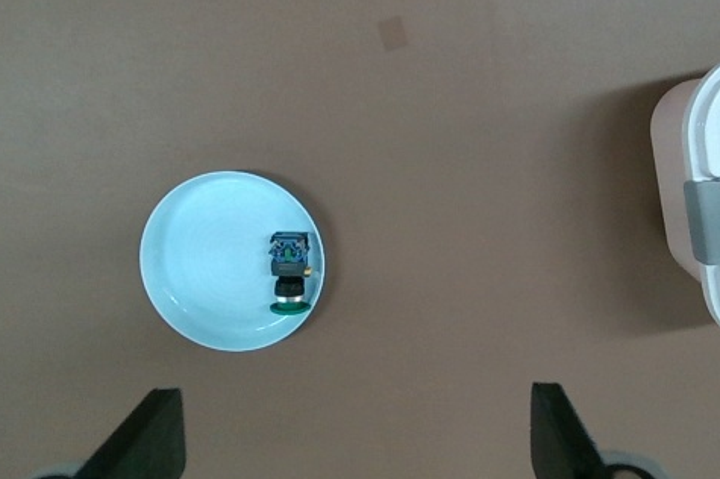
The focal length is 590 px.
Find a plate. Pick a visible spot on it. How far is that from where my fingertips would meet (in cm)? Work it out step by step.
Where the fingertips would meet: at (360, 395), depth ≈ 16.4 cm
Plate: at (205, 261), depth ≈ 59.5 cm
Ahead = object depth - fingertip depth = 59.5 - 16.4 = 43.1 cm
Right of the fingertips ≈ -18.4 cm
Down from the fingertips ≈ 2.7 cm
Distance = √(ahead² + right² + down²) = √(43.1² + (-18.4)² + 2.7²) = 46.9 cm
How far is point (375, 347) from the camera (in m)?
0.609
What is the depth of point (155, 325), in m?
0.608
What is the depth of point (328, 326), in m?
0.606
